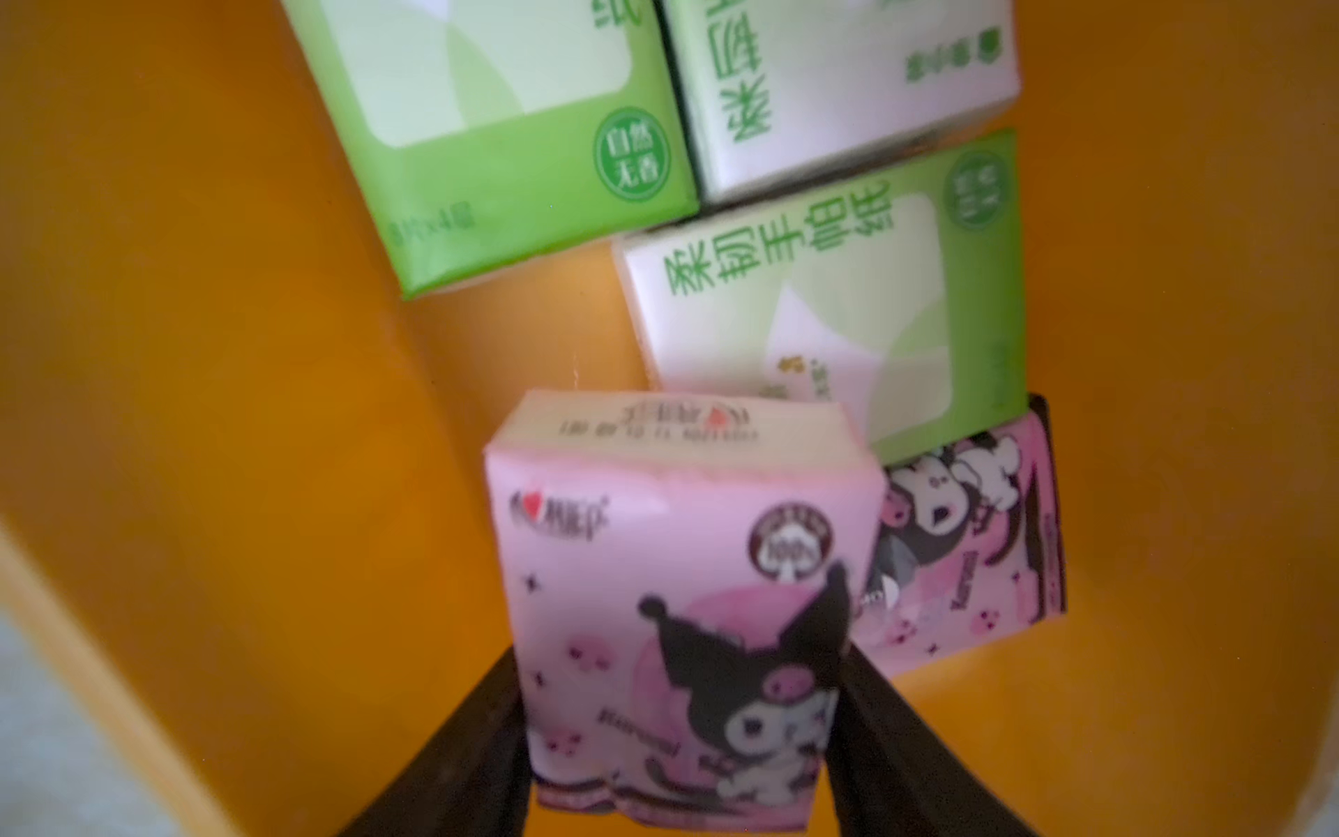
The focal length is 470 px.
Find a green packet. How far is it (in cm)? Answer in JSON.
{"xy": [504, 114], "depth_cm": 7.2}
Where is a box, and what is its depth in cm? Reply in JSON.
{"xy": [816, 82], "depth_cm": 7.6}
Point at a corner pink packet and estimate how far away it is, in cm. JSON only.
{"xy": [639, 602], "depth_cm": 6.8}
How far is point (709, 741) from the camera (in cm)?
7.7
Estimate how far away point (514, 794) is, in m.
0.08
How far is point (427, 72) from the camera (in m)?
0.07
